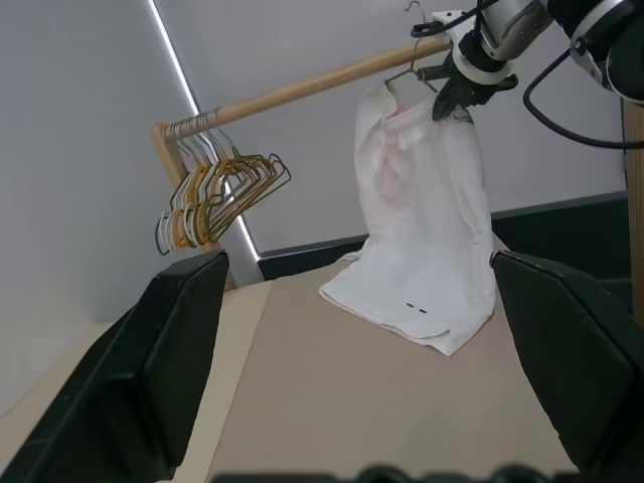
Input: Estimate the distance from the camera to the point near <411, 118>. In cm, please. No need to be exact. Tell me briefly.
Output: It's about 57 cm away.
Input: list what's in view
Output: A wooden rail, a bunch of wire hangers, a white cloth item, a robot arm, dark gripper jaws at the edges and a beige tabletop.
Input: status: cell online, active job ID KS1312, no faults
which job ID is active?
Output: KS1312
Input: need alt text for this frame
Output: A robot arm holds a white cloth item by a hanger on a wooden rail, with more hangers bunched to the left.
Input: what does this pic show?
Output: It shows a robot arm at a wooden rail handling a white cloth item that hangs down onto a beige surface, with a cluster of empty hangers at the rail's other end.
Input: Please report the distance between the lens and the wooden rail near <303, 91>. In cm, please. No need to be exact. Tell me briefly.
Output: Maybe 67 cm.
